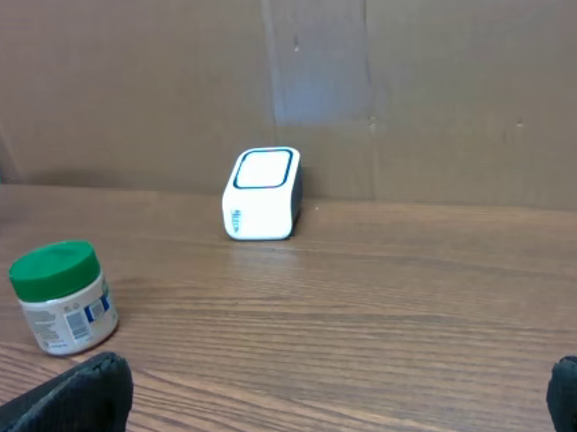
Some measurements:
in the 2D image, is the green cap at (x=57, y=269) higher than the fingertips Yes.
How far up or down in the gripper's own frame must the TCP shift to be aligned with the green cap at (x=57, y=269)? Down 12.3 cm.
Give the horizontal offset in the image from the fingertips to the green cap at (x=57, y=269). Left 24.4 cm.
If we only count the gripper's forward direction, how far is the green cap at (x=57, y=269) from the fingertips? 24.2 cm.
